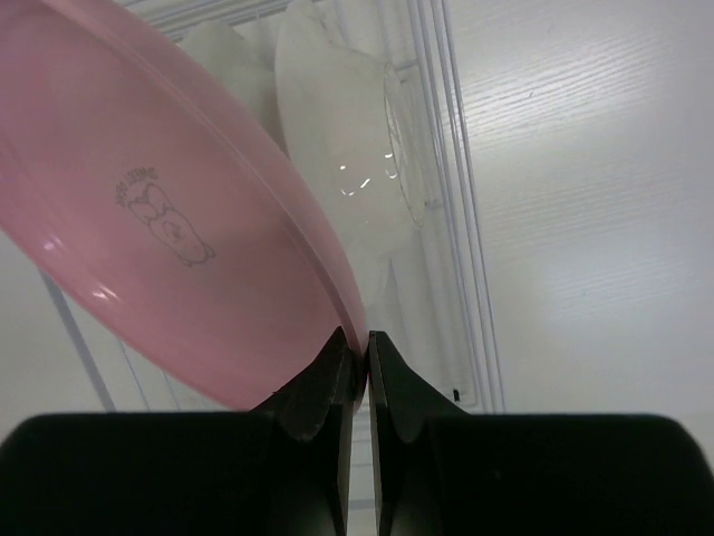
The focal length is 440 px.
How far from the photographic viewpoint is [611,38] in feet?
1.035

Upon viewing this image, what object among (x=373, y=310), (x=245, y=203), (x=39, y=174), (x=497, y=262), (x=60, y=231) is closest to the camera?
(x=245, y=203)

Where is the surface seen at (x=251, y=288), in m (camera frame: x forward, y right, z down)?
(0.179, -0.046, 0.006)

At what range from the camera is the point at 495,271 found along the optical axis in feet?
1.269

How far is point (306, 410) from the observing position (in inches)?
3.14

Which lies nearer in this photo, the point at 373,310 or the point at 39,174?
the point at 39,174

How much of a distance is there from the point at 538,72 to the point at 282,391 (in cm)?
33.3

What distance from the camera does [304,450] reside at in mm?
53

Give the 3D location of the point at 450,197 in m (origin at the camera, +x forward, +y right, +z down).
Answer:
(0.370, 0.071, -0.064)

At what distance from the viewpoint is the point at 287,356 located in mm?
195

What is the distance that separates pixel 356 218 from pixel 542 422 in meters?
0.192

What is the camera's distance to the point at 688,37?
310mm

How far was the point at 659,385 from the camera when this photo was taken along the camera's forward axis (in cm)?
40.2

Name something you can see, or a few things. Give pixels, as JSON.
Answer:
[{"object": "clear glass round plate", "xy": [347, 134]}]

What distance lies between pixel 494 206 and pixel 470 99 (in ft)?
0.287

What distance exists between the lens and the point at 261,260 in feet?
0.539

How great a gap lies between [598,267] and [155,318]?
1.129 feet

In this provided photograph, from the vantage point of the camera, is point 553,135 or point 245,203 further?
point 553,135
